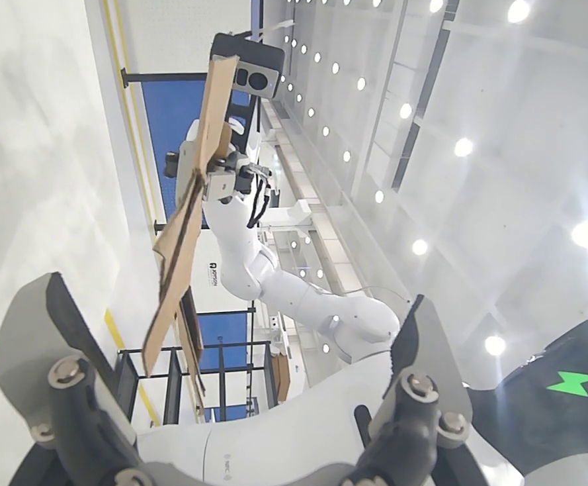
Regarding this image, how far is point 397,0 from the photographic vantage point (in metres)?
5.162

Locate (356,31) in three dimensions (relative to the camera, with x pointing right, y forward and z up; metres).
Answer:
(1.120, 6.305, 3.845)

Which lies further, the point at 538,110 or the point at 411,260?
the point at 411,260

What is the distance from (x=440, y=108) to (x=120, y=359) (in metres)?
4.949

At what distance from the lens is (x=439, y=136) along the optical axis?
4.722 metres

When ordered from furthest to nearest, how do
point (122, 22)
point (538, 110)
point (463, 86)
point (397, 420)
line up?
point (463, 86)
point (538, 110)
point (122, 22)
point (397, 420)

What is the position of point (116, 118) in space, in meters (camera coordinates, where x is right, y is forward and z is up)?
(-1.459, 2.546, 1.039)

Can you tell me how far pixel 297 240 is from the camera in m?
6.805

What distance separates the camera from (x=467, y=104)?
4.367 meters

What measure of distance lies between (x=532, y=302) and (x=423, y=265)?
1.511 m

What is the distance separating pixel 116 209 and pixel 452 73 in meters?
5.052

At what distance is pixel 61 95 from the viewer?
0.386 meters

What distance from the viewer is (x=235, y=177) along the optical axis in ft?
1.000

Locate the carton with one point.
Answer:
(185, 240)

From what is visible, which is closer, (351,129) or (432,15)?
(432,15)

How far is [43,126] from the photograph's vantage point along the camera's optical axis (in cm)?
33.9

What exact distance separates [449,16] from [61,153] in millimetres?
5529

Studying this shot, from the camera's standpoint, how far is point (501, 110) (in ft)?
13.097
